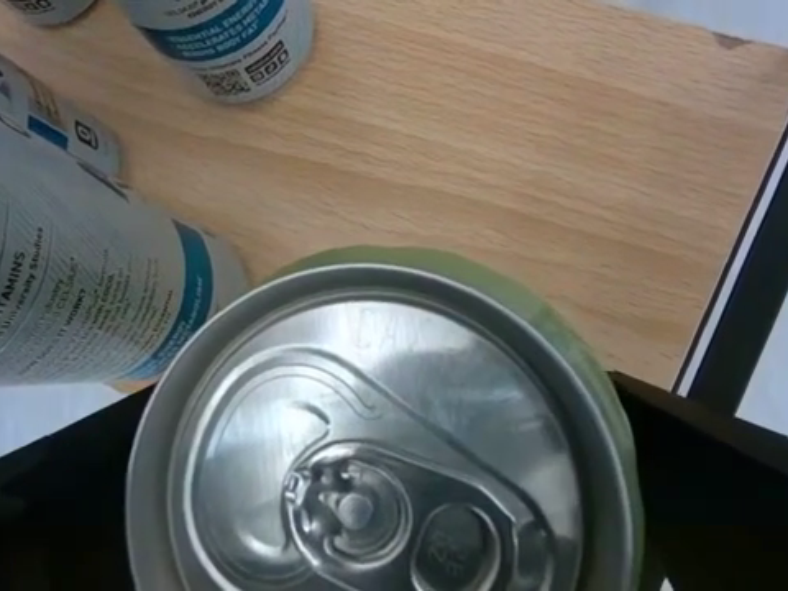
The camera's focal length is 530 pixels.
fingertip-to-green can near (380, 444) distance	4 centimeters
